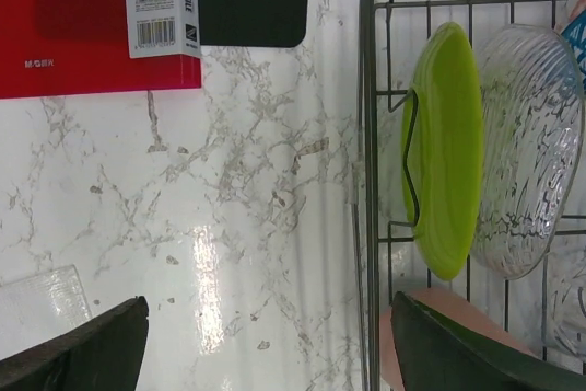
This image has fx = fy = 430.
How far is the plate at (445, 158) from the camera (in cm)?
23.3
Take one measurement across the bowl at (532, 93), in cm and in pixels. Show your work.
Physical size ≈ 14.4 cm
Opposite edges: (525, 273), (533, 26)
Size in the image = √((533 - 525)² + (273 - 26)²) = 247 px
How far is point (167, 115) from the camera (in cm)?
34.4
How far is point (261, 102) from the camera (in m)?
0.341
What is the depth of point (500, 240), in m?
0.248
